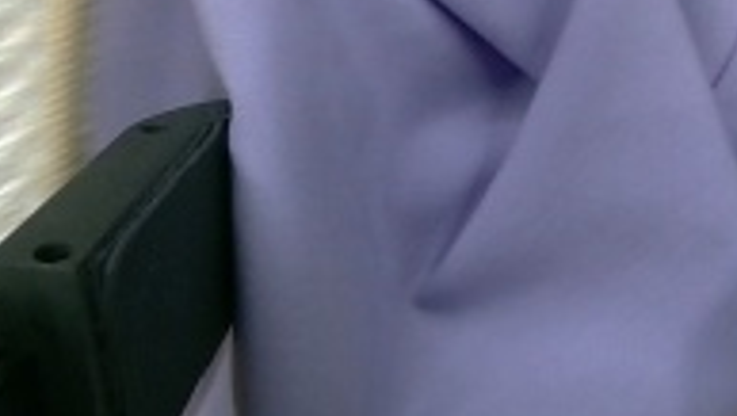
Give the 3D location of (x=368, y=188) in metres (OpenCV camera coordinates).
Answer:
(0.000, -0.002, 0.093)

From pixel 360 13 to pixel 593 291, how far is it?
0.041m

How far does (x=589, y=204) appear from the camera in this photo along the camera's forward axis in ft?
0.301

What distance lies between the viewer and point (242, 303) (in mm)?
92

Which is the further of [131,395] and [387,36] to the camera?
[387,36]

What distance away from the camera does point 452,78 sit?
0.322ft

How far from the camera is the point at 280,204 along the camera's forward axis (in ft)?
0.289

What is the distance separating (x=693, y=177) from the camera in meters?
0.092

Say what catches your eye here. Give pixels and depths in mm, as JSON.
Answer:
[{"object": "purple cloth", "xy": [494, 78], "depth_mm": 99}]

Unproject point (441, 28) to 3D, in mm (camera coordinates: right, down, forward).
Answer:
(9, -22, 98)

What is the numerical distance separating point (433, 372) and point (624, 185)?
1.19 inches

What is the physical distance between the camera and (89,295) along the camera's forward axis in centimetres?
6.9

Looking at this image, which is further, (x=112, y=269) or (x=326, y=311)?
(x=326, y=311)

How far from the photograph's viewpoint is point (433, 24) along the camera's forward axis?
0.098m

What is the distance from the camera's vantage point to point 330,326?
0.090 meters

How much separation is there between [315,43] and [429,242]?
1.02 inches
